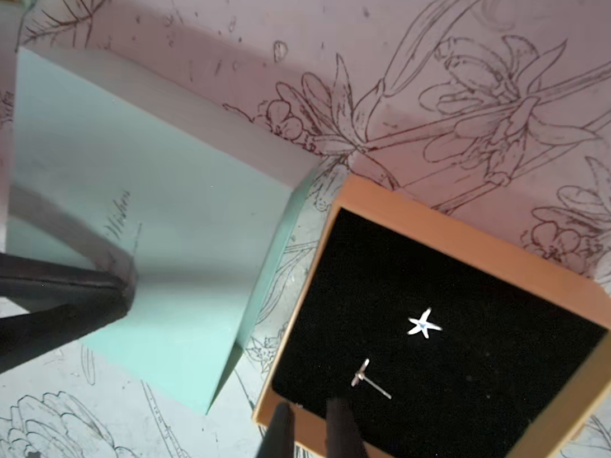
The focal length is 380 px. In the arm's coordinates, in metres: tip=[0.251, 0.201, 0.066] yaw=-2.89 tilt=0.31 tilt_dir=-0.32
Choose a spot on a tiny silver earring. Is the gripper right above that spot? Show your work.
Tiny silver earring: at (361, 378)
Spot straight below the gripper: (342, 327)
Error right in the picture ≈ 0.008 m
Error up in the picture ≈ -0.018 m
Picture right, in the arm's axes = (cos(yaw), sin(yaw)) = (cos(-2.89), sin(-2.89)) = (-0.969, -0.249)
Picture up, in the arm's axes = (-sin(yaw), cos(yaw)) = (0.249, -0.969)
Move = error right · picture right + error up · picture up = 0.008 · (-0.969, -0.249) + (-0.018) · (0.249, -0.969) = (-0.012, 0.015) m
Goal = tip + move = (0.251, 0.201) + (-0.012, 0.015) = (0.239, 0.216) m
Length of the move = √((-0.012)² + 0.015²) = 0.019 m
Lined up (within 0.02 m)? 0.019 < 0.02, so yes
